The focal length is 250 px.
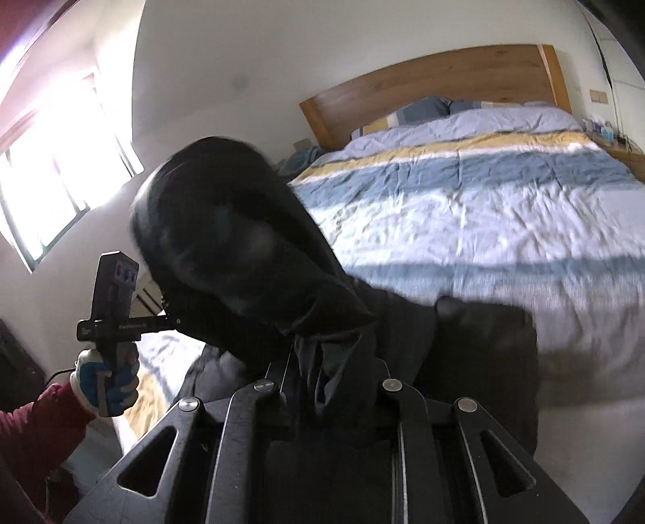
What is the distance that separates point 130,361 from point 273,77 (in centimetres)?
203.4

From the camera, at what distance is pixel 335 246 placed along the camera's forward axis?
24.66 inches

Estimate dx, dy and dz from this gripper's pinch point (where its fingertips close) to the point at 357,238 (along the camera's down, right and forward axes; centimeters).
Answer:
(-12.0, 7.0, 48.2)

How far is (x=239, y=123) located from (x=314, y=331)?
1.909 m

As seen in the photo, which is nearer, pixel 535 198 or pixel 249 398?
pixel 249 398

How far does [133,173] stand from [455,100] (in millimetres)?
1941

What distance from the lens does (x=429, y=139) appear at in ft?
3.384

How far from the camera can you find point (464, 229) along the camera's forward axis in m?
0.459

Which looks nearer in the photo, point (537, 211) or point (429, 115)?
point (537, 211)

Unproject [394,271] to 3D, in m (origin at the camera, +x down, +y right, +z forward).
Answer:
(-0.001, 0.125, 0.467)

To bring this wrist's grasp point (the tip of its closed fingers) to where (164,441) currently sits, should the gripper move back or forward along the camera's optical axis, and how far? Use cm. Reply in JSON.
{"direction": "back", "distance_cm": 8.3}

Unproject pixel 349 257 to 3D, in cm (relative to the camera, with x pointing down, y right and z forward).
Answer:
(-3.4, 4.6, 56.6)

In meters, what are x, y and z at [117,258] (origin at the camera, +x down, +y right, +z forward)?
(-0.017, -0.259, 0.220)

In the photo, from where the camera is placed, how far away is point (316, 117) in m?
1.530

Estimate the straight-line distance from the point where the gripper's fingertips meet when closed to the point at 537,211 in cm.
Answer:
55.0

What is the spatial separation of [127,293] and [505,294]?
537mm

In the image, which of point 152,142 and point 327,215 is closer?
point 327,215

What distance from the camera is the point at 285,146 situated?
1.851 metres

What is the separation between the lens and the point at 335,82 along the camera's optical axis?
1328mm

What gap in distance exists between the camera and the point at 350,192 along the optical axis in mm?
875

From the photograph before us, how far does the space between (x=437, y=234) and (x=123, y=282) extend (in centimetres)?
56.4

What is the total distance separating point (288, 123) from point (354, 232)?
1.554 meters

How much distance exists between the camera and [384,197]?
28.72 inches

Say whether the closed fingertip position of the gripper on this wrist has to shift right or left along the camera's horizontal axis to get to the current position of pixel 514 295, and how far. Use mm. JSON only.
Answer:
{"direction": "right", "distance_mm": 272}

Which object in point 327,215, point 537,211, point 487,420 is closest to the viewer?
point 487,420

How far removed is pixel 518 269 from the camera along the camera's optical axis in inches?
12.48

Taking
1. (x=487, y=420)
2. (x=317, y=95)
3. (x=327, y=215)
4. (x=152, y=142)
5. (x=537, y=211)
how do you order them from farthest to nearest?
(x=317, y=95) → (x=152, y=142) → (x=327, y=215) → (x=537, y=211) → (x=487, y=420)
